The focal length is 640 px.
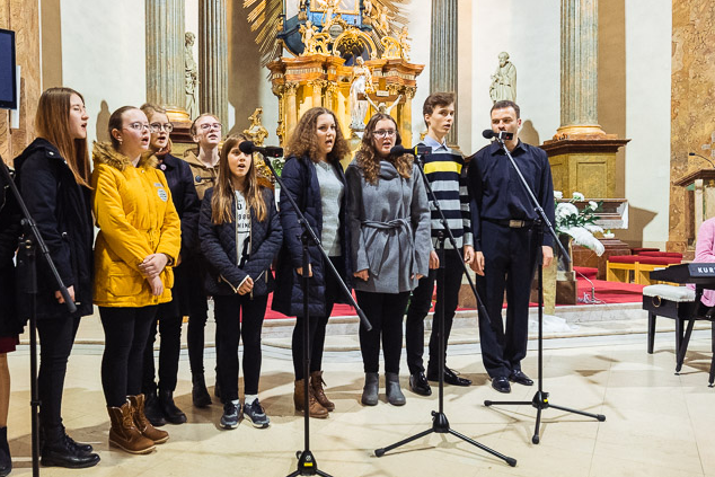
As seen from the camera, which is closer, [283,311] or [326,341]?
[283,311]

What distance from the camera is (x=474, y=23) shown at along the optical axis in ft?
44.6

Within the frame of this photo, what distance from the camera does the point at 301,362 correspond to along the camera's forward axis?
12.1 ft

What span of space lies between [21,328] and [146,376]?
91 cm

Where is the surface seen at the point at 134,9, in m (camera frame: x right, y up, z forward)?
(-3.79, 3.87, 10.45)

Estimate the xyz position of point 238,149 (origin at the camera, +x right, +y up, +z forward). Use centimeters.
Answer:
(-60, 44, 315)

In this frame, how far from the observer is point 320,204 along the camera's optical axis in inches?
142

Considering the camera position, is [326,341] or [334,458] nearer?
[334,458]

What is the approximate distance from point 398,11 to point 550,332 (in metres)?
9.42

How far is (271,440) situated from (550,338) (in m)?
3.28

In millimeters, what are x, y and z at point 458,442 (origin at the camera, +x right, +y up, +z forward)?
(472, -996, 3215)

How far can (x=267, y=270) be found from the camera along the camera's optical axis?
3.39 meters

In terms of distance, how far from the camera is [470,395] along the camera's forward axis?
4107 mm

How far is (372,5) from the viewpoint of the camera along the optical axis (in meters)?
12.0

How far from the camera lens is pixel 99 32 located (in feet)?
31.3

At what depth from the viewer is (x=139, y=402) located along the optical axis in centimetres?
307

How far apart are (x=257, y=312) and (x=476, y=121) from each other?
431 inches

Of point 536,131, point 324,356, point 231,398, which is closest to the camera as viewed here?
point 231,398

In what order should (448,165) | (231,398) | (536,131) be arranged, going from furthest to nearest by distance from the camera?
(536,131), (448,165), (231,398)

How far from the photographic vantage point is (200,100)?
36.8ft

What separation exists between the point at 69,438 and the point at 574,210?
16.8ft

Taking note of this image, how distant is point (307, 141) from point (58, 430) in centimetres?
197

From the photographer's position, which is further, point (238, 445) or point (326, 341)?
point (326, 341)
